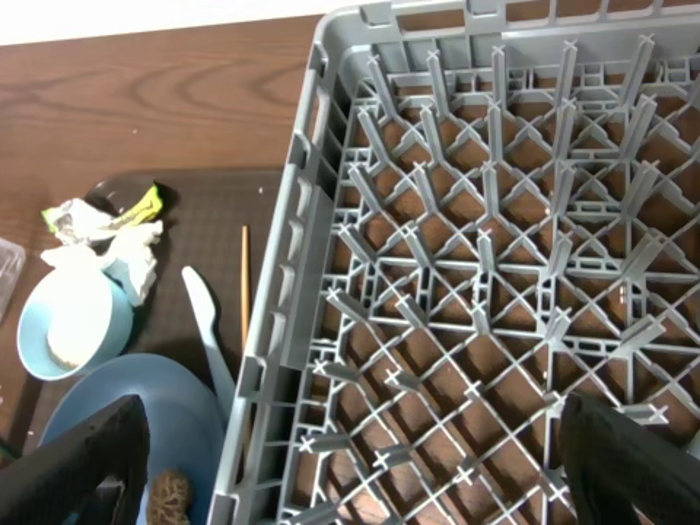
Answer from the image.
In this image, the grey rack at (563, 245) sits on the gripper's right.
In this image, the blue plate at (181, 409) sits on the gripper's left.
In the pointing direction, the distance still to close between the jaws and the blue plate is twenty-eight centimetres.
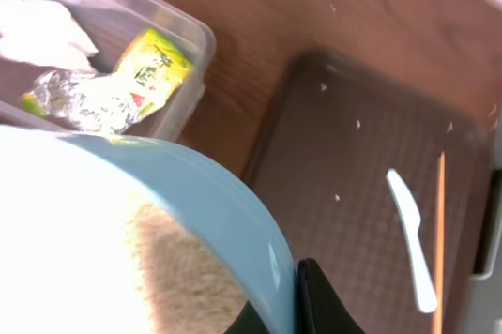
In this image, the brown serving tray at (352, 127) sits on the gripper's right.
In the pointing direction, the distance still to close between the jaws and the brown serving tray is twenty-nine centimetres.
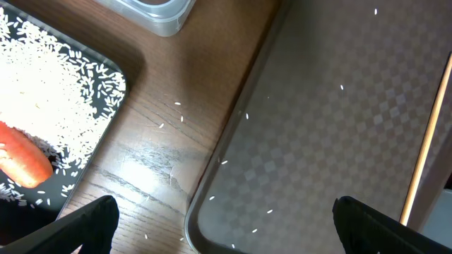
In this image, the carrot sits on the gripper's left.
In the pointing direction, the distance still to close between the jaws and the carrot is ten centimetres.
